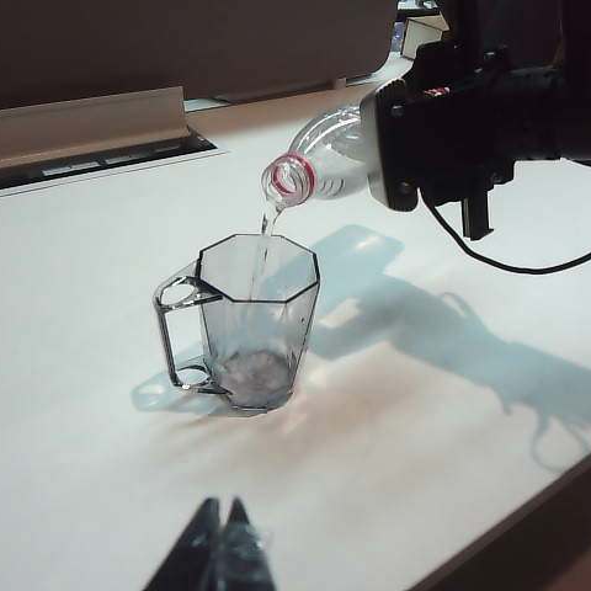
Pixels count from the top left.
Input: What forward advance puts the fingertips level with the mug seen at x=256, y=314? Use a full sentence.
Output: In the pointing direction, the distance still to close between the jaws and the mug seen at x=256, y=314 is 22.3 centimetres.
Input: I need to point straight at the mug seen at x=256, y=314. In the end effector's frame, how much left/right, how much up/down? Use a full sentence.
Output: The sideways and vertical offset from the gripper's axis to the mug seen at x=256, y=314 is 0.6 centimetres left and 9.2 centimetres down.
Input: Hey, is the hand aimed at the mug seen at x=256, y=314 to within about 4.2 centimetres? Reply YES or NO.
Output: NO.
